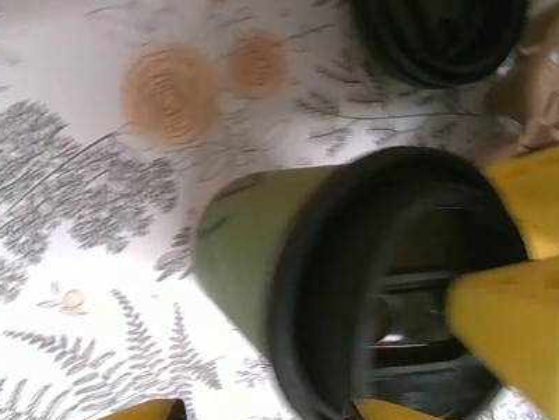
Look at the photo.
Estimate how far from the lens the spot at 391,321 is.
14.4cm

Depth to the spot at 133,227, please.
22.4cm

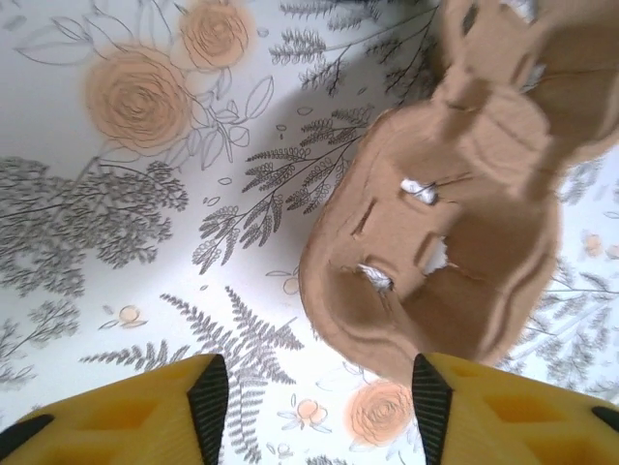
Estimate how far from the lens the spot at 320,279 is.
14.0cm

Depth to the spot at 293,234, please.
17.9cm

